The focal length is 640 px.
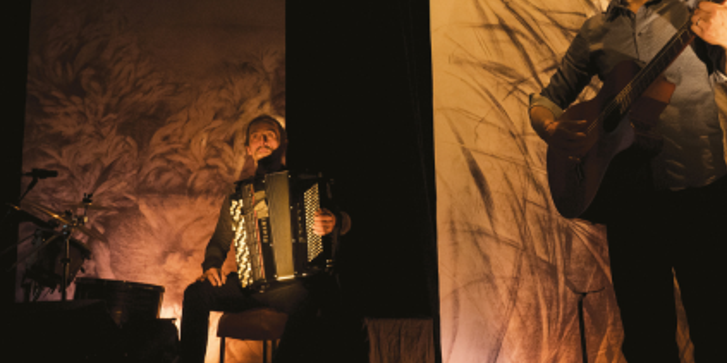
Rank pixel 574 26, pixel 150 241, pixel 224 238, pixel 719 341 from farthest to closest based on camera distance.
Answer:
pixel 150 241 → pixel 224 238 → pixel 574 26 → pixel 719 341

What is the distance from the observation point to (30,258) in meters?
4.42

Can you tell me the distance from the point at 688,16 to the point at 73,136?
4205 millimetres

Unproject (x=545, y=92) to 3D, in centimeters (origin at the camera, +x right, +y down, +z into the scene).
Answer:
(70, -34, 239)

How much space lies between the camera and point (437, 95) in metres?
2.88

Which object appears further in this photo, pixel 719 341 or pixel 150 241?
pixel 150 241

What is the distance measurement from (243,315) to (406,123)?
1409 mm

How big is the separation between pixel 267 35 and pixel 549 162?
299 cm

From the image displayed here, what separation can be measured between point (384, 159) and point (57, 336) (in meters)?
2.19

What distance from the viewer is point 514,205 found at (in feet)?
8.85

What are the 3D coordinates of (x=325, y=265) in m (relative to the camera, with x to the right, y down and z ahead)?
(-0.18, 0.42, 3.24)

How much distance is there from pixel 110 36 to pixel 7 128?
3.11 feet

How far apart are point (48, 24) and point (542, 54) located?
384 cm

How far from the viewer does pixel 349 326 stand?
10.3 feet

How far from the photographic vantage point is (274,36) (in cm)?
478

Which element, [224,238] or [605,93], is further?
[224,238]

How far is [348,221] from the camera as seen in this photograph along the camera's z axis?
3.45m

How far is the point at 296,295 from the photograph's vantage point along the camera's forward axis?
10.8 ft

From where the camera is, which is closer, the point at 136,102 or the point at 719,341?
the point at 719,341

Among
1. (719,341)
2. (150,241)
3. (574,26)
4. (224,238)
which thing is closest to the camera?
(719,341)

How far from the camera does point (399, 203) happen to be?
12.5 ft

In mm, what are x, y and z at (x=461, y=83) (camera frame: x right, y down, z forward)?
(443, -441, 2827)

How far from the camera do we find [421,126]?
3413mm
